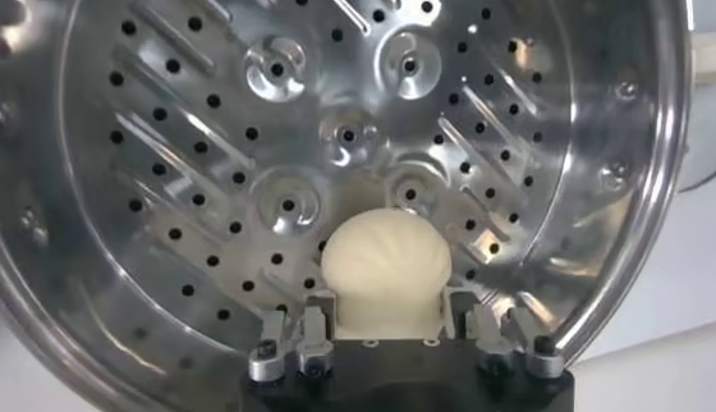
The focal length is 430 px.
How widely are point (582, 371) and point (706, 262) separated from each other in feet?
0.612

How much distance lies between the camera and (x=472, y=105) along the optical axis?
24.0 cm

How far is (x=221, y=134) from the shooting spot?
0.218m

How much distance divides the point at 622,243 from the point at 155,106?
9.44 inches

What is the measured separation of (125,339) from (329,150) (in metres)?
0.132

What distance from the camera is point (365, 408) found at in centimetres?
13.0

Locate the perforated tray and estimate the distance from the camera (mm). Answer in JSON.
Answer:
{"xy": [280, 154], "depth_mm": 226}

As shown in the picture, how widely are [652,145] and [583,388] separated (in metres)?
0.331

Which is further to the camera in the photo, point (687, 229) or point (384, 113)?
point (687, 229)

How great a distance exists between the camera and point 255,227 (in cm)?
23.1

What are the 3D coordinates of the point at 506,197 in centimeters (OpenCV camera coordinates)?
(9.1, -0.5, 25.4)

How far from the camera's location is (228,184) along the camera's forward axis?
224mm

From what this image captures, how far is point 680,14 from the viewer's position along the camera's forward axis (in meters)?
0.175

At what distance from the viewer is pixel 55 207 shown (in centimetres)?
18.7

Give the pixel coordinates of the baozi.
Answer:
(384,274)

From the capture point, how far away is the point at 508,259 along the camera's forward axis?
0.848ft

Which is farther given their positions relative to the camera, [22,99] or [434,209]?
[434,209]

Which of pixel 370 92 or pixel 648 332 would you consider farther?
pixel 648 332

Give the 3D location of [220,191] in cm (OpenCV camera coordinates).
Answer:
(-7.2, -0.8, 22.4)
